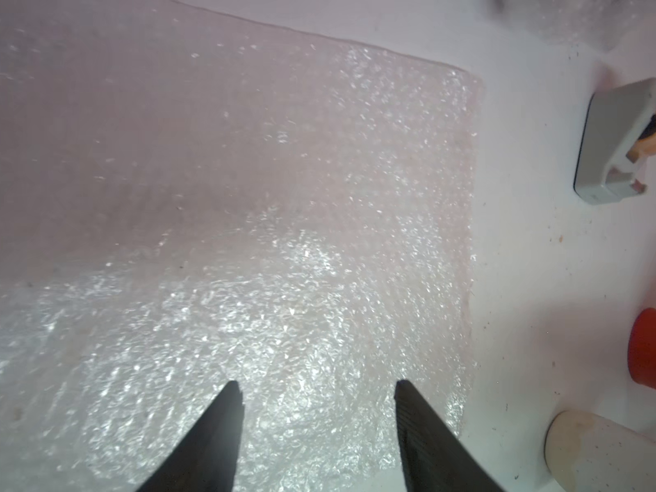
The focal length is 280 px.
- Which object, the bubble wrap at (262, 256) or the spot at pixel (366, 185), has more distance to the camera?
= spot at pixel (366, 185)
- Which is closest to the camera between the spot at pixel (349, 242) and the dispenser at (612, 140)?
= spot at pixel (349, 242)
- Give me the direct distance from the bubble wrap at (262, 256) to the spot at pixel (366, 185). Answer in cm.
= 9.0
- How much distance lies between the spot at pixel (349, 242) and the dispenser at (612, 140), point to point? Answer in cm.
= 31.4
